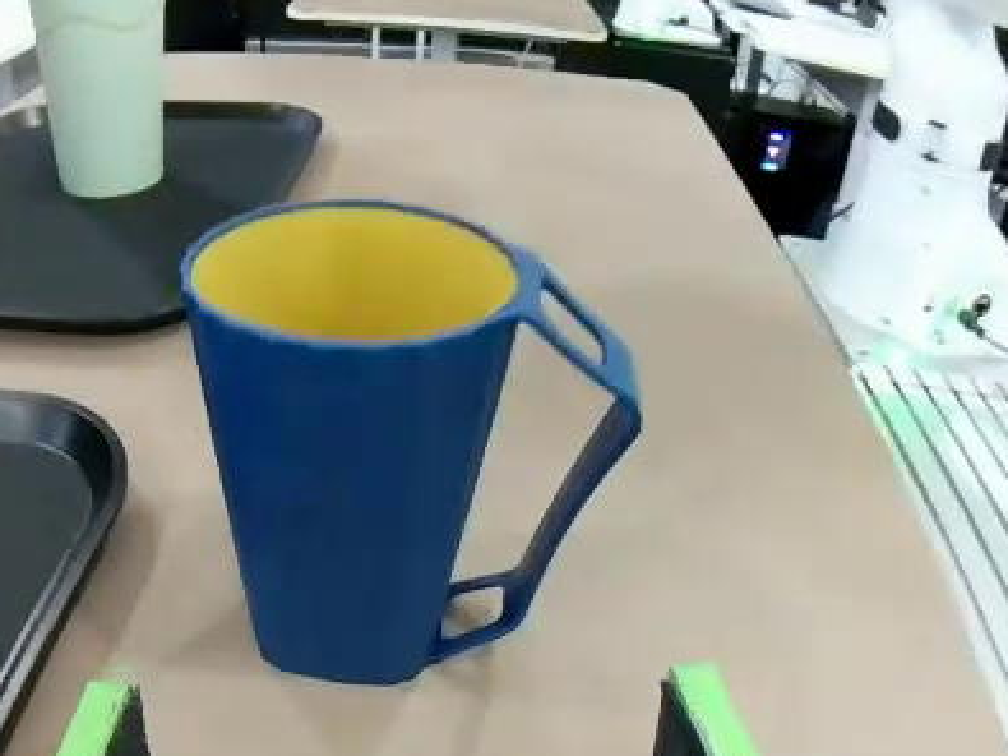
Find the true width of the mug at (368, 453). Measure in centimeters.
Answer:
10.1 centimeters
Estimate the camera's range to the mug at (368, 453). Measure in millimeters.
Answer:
194 millimeters
